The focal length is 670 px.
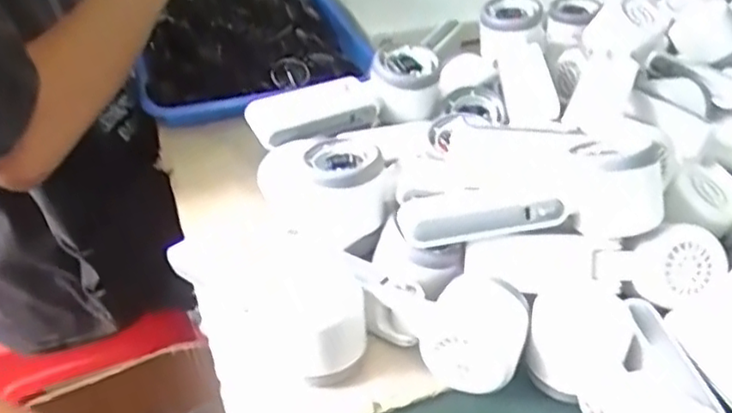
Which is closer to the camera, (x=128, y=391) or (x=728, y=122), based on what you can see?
(x=728, y=122)

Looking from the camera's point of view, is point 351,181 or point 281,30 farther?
point 281,30

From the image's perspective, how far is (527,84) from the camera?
60.5 cm

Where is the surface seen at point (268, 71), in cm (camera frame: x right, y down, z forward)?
(-10.5, -14.4, 72.1)

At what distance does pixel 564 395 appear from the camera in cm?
40.4

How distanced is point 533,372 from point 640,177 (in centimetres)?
14.1

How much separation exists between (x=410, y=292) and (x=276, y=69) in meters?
0.379

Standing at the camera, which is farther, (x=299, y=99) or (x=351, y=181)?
(x=299, y=99)

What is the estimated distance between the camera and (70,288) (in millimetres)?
789

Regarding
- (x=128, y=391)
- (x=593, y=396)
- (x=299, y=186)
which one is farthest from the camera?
(x=128, y=391)

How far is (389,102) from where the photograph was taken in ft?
1.859

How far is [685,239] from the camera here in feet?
1.441

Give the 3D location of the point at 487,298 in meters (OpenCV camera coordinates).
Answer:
(0.078, 0.059, 0.432)

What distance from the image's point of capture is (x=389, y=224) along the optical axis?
46.0cm

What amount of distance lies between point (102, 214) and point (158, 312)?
8.82 inches

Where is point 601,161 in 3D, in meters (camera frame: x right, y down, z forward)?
(0.149, -0.028, 0.424)

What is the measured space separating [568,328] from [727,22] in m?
0.421

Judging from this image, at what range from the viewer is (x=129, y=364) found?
0.834 metres

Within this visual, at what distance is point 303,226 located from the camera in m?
0.538

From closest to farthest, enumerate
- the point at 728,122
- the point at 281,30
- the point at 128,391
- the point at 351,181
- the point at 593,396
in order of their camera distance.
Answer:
1. the point at 593,396
2. the point at 351,181
3. the point at 728,122
4. the point at 281,30
5. the point at 128,391

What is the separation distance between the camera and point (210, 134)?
0.682 meters

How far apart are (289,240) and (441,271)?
150mm

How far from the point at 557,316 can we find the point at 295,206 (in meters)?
0.223
